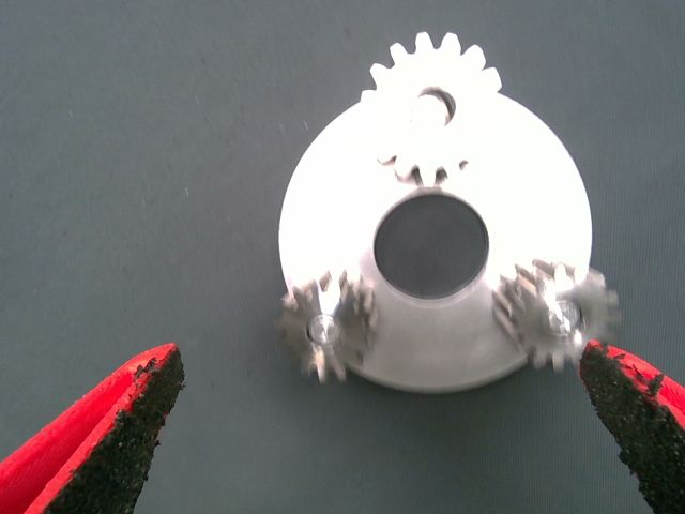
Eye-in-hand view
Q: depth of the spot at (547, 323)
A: 15.2 cm.
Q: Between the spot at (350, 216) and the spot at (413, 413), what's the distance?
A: 10.3 cm.
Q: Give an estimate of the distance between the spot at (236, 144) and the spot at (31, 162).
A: 9.9 cm.
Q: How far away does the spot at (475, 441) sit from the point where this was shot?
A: 20.4 cm.
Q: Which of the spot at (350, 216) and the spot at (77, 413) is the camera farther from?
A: The spot at (350, 216).
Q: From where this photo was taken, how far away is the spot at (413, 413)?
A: 20.2 cm.
